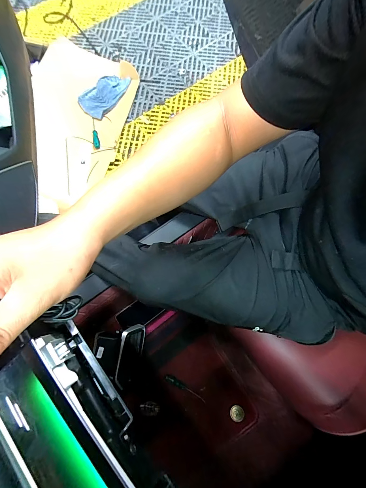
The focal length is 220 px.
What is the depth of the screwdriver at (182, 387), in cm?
65.7
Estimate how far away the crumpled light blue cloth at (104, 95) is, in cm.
123.7
